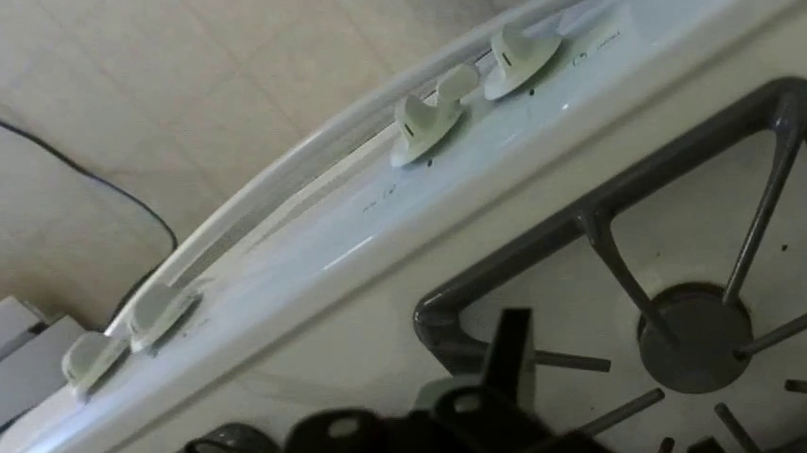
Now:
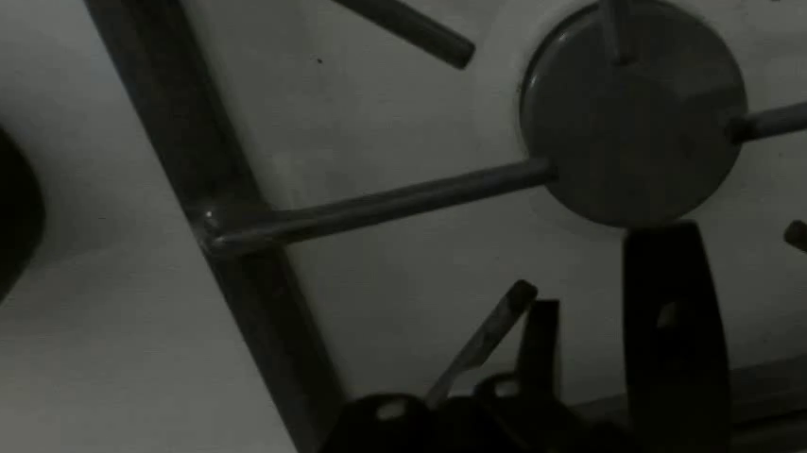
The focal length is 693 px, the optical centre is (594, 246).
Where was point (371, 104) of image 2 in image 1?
[574, 362]
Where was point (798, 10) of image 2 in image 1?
[759, 262]
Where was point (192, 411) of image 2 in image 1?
out of view
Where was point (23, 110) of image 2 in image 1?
hidden
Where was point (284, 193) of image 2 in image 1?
[549, 409]
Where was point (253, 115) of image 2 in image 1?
hidden
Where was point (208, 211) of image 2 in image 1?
hidden
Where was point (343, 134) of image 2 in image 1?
[566, 378]
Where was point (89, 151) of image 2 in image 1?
hidden
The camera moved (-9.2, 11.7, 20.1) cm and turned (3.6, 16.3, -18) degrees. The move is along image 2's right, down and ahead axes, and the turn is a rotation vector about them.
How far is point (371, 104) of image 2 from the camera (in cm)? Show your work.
In image 1: (574, 362)
Lens distortion: small
With the camera's turn undone = (574, 362) rotated by (-3.6, -16.3, 18) degrees = (326, 370)
Parallax in y = 370 − 104 = 266 px
Pixels from centre = 370 − 246 = 124 px
Depth = (focal length × move down − pixels from centre × move ahead) ÷ parallax = (693 × 11.7 − 124 × 20.1) ÷ 266 = (8108.1 − 2492.4) ÷ 266 = 5615.7 ÷ 266 = 21.1 cm
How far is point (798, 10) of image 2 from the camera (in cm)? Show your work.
In image 1: (759, 262)
Lens distortion: small
With the camera's turn undone = (759, 262) rotated by (-3.6, -16.3, 18) degrees = (543, 323)
Parallax in y = 323 − 10 = 313 px
Pixels from centre = 323 − 246 = 77 px
Depth = (focal length × move down − pixels from centre × move ahead) ÷ parallax = (693 × 11.7 − 77 × 20.1) ÷ 313 = (8108.1 − 1547.7) ÷ 313 = 6560.4 ÷ 313 = 21.0 cm
